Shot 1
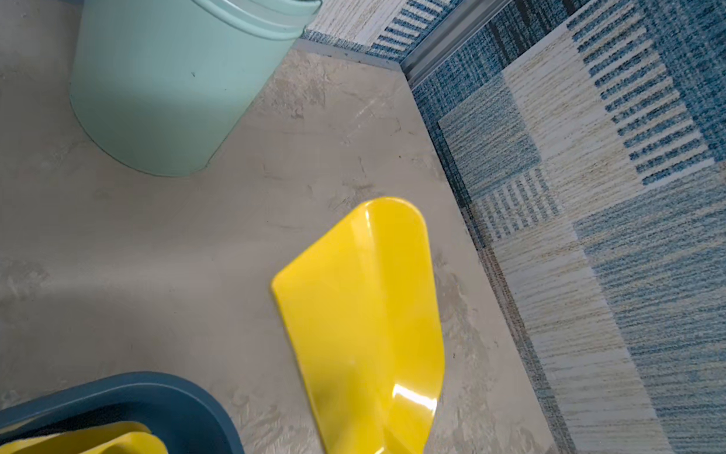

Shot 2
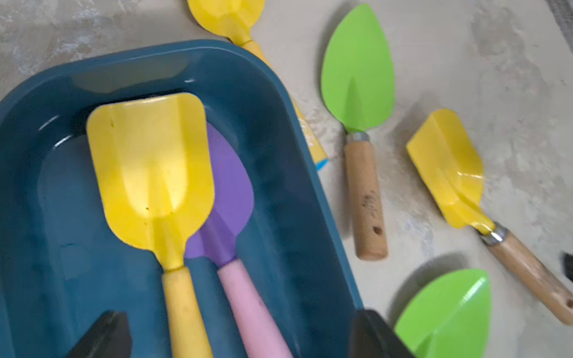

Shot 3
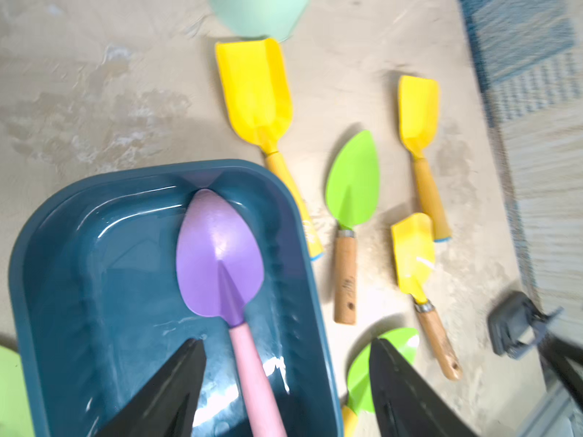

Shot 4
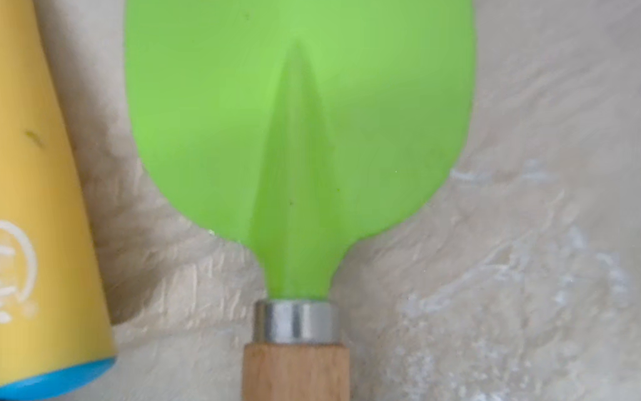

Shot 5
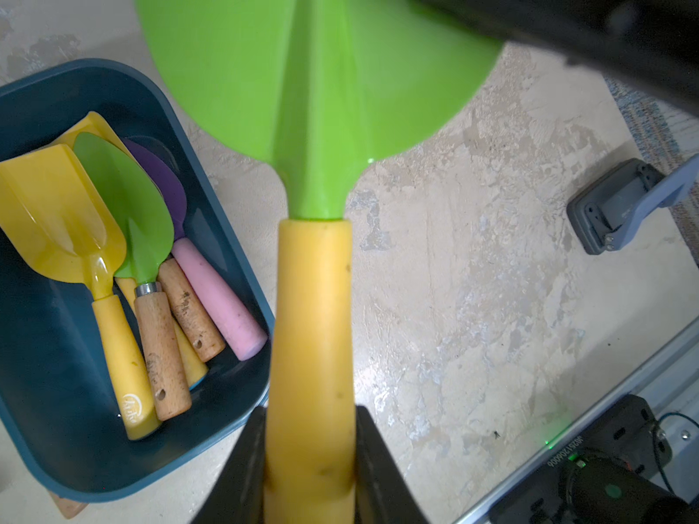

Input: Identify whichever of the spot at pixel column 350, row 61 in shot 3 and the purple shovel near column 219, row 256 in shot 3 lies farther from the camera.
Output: the spot at pixel column 350, row 61 in shot 3
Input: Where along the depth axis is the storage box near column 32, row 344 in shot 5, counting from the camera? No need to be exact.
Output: roughly 7 inches
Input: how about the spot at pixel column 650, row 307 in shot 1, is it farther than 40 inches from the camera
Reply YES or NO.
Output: NO
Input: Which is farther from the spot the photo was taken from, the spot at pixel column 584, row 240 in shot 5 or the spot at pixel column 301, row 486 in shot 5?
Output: the spot at pixel column 584, row 240 in shot 5
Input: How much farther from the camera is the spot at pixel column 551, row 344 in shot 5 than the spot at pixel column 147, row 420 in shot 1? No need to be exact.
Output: 5 inches
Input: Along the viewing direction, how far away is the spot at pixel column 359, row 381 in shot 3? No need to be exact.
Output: roughly 11 inches
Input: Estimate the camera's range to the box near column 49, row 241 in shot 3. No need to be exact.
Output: roughly 5 inches
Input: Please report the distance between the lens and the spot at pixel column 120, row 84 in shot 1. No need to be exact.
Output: roughly 9 inches
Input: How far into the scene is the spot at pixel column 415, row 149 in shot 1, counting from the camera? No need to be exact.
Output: roughly 21 inches
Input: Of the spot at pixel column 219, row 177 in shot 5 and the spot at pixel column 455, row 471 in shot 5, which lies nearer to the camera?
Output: the spot at pixel column 219, row 177 in shot 5
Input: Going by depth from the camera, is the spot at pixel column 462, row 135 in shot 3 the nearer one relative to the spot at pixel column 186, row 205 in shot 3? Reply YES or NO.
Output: NO
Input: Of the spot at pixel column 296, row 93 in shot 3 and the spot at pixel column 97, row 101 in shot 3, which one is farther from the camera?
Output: the spot at pixel column 296, row 93 in shot 3
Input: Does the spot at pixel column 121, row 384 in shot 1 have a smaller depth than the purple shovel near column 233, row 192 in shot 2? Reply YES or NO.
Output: YES
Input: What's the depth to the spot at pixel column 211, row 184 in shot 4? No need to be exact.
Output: roughly 4 inches
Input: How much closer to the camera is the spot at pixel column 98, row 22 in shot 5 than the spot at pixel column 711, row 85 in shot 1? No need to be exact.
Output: 9 inches
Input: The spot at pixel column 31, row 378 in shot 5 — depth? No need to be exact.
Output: roughly 7 inches
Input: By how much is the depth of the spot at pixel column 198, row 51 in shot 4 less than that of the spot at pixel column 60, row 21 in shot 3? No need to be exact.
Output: 3 inches
